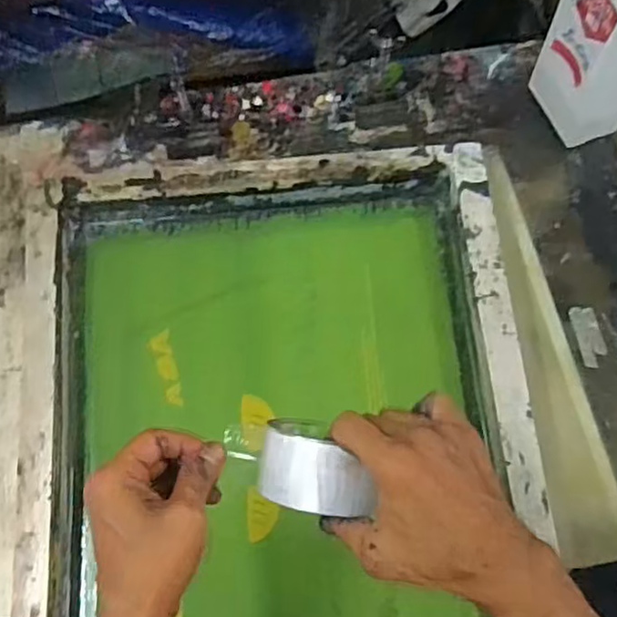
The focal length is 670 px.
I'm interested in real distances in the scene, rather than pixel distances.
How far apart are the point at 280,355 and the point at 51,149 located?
0.351 metres

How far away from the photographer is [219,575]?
1.830 ft

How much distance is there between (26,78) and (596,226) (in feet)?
2.609

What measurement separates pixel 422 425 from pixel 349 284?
296mm

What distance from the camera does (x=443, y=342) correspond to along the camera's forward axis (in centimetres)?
64.8

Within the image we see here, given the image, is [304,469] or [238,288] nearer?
[304,469]

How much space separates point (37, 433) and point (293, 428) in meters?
0.250

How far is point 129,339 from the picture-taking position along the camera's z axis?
2.139 ft

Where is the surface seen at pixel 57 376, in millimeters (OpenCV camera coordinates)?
(-231, 64, 604)

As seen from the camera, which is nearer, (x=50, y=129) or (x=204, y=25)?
(x=50, y=129)

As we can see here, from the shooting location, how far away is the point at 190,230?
71.4 cm

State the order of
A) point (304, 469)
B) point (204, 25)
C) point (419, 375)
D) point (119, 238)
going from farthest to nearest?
point (204, 25)
point (119, 238)
point (419, 375)
point (304, 469)

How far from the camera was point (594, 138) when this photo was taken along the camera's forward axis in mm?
724

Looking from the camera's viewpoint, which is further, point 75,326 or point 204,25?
point 204,25

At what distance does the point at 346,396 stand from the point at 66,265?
313mm

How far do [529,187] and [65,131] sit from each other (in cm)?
50.7

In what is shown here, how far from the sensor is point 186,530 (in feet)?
1.189

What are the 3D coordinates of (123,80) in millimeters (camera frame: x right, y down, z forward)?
(-271, -324, 1017)

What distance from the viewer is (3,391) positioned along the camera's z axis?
2.081 ft

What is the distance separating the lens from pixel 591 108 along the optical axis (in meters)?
0.697

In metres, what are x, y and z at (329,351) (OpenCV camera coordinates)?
(0.019, 0.044, 0.649)

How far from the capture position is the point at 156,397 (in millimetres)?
622

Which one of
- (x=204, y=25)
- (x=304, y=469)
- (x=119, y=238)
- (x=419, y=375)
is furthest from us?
(x=204, y=25)
